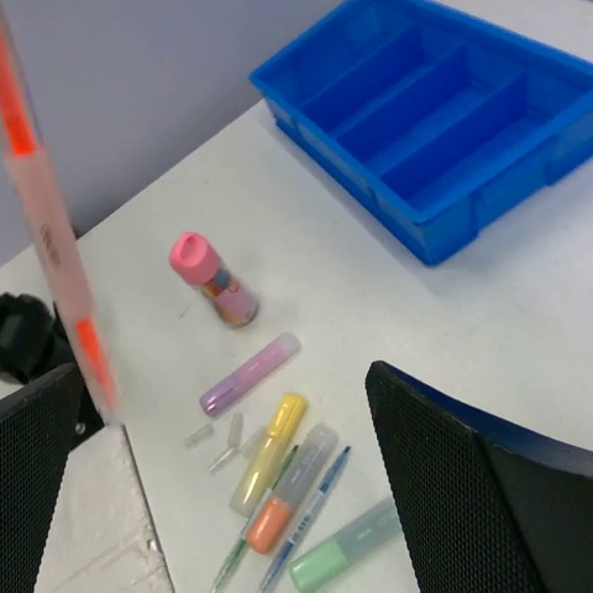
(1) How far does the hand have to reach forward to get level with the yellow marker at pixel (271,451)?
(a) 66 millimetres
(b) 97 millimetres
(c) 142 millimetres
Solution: b
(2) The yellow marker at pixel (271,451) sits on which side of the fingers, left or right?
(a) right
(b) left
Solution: a
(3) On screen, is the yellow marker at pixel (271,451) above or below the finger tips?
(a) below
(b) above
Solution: a
